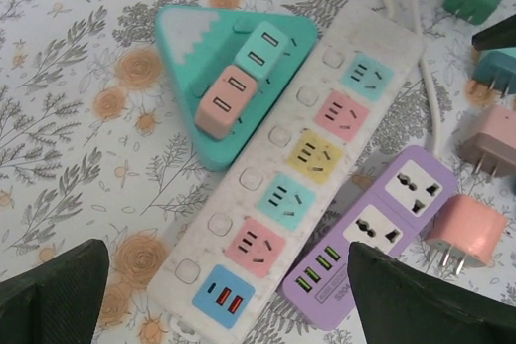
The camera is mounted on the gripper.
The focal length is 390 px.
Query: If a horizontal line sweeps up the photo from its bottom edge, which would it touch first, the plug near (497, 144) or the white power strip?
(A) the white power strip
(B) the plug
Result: A
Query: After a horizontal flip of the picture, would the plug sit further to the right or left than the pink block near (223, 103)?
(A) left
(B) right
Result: A
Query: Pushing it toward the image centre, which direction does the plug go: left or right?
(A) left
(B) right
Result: A
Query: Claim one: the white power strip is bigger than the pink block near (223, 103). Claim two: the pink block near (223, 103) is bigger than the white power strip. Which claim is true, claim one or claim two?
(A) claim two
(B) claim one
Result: B
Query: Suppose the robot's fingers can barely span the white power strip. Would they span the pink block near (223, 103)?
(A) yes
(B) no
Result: A
